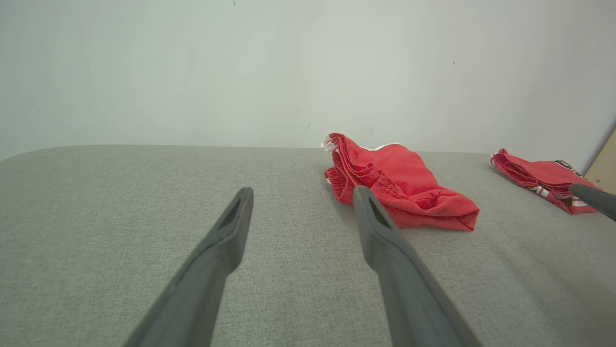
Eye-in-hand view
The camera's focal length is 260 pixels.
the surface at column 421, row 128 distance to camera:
71.7 centimetres
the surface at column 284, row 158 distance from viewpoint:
40.5 centimetres
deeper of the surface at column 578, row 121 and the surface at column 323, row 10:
the surface at column 578, row 121
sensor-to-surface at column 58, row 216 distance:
23.2 centimetres
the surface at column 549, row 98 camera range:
77.8 centimetres
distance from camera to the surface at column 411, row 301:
6.2 centimetres
